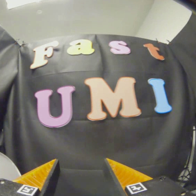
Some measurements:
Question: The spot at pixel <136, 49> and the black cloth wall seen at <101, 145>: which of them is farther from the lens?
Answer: the spot at pixel <136, 49>

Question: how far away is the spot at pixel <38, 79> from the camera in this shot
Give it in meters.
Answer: 0.784 meters

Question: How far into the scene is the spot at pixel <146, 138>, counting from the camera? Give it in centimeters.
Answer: 61.2 centimeters

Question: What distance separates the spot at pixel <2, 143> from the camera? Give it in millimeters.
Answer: 479 millimeters

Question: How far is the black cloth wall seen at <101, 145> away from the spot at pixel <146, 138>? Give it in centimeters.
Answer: 29.1 centimeters

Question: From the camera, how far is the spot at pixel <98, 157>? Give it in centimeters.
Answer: 56.3 centimeters

